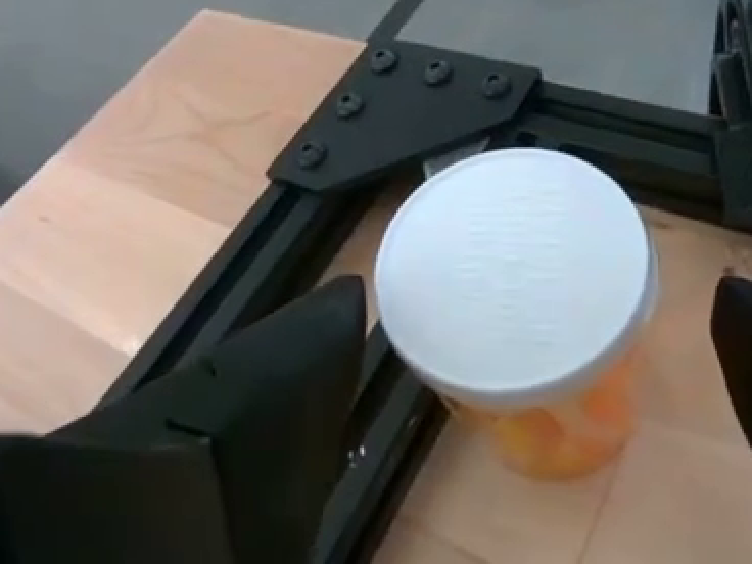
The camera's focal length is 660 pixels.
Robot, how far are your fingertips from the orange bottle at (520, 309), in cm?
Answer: I'd put it at 0.7 centimeters.
